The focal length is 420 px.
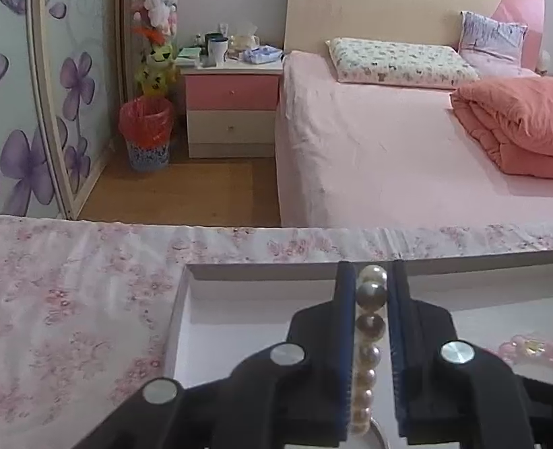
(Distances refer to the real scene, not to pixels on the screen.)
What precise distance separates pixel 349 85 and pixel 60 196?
1254 mm

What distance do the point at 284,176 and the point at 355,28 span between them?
991mm

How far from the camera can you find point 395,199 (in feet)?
3.223

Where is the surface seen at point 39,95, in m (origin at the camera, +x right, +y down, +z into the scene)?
(-0.866, -0.409, 1.243)

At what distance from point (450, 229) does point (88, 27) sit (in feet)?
5.751

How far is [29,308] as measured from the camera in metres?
0.283

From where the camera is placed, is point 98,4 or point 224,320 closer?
point 224,320

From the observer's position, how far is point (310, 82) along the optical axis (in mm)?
1620

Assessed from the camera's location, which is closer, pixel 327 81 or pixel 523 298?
pixel 523 298

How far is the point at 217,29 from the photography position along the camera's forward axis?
1958 mm

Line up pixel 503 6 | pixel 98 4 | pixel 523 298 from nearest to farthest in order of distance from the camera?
pixel 523 298
pixel 98 4
pixel 503 6

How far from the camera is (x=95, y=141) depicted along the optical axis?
1796 mm

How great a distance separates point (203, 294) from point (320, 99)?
4.307 feet

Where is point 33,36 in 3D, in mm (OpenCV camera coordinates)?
(-867, -577, 1125)

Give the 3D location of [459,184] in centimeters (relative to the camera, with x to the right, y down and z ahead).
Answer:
(49.2, -10.3, 103.8)

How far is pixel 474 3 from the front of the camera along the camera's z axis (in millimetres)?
1797

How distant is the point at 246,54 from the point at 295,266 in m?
1.752

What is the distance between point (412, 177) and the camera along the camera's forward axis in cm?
106.0

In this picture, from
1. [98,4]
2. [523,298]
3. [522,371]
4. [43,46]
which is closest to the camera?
[522,371]

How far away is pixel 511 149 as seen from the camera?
3.470 feet

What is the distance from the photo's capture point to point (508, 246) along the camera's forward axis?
354 millimetres

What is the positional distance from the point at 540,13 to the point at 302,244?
238.4 centimetres

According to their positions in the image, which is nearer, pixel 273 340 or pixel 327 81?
pixel 273 340
